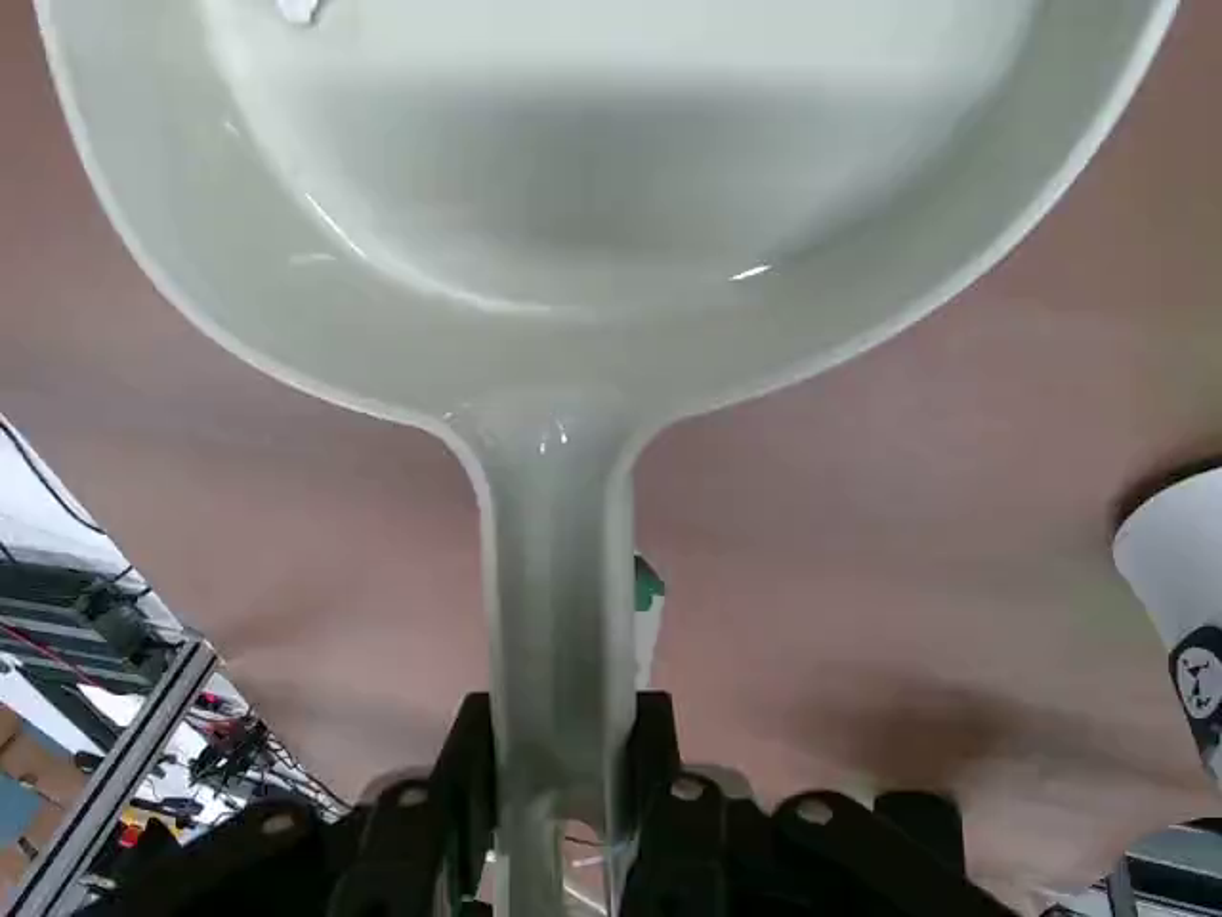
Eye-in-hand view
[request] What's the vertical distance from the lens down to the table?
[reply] roughly 36.5 cm
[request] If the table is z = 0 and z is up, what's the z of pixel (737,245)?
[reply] roughly 20.1 cm
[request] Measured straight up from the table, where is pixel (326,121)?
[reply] roughly 20.1 cm
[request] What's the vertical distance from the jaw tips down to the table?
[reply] roughly 30.1 cm
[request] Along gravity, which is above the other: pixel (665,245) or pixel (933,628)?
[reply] pixel (665,245)
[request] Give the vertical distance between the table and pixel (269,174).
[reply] roughly 21.5 cm
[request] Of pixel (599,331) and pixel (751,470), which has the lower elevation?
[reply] pixel (751,470)
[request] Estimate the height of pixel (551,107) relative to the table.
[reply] roughly 19.0 cm
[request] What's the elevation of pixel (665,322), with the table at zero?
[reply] roughly 21.9 cm
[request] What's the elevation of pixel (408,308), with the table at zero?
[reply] roughly 22.9 cm
